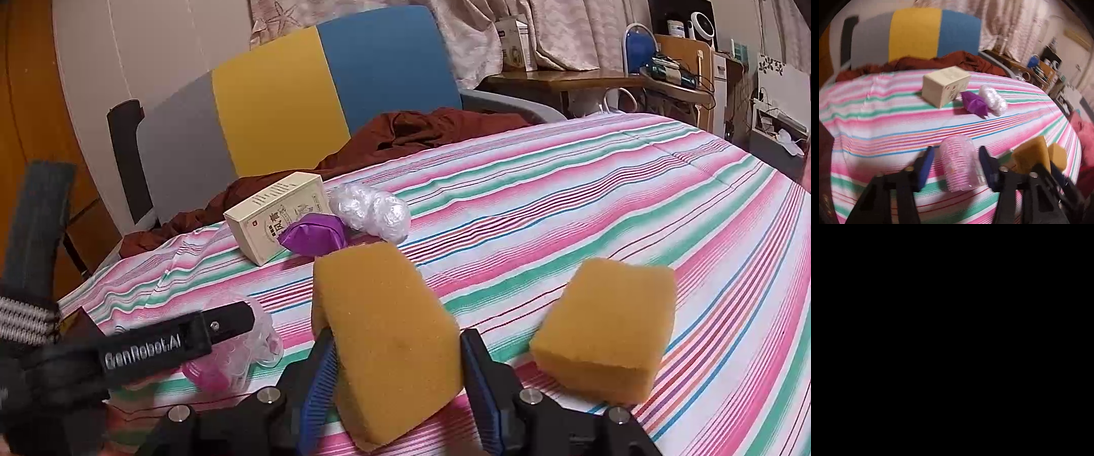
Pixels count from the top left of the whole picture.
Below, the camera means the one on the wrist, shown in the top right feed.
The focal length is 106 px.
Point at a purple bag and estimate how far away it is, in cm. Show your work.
Position in the image: (975, 103)
Endpoints: (961, 98), (988, 109)
Size in pixels = √((988 − 961)² + (109 − 98)²) = 29 px
Actual size ≈ 5.4 cm
Distance = focal length × actual size ÷ size in pixels = 106 × 5.4 ÷ 29 = 19.7 cm
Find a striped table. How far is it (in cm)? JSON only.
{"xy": [888, 120], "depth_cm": 15.1}
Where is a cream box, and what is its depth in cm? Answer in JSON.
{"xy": [946, 86], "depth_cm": 16.8}
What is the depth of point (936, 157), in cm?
13.1
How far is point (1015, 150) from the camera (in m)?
0.13
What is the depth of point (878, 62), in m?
0.55
